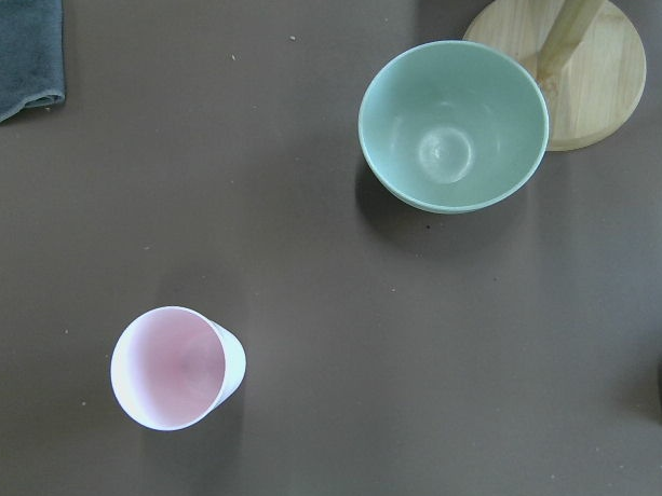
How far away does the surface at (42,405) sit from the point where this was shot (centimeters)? Around 40.2 centimeters.
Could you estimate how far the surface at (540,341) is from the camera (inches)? Around 14.8 inches.
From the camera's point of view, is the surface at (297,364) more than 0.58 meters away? Nope.
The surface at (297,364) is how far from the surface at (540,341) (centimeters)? Around 18.5 centimeters.
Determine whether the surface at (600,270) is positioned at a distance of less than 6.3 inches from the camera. Nope.
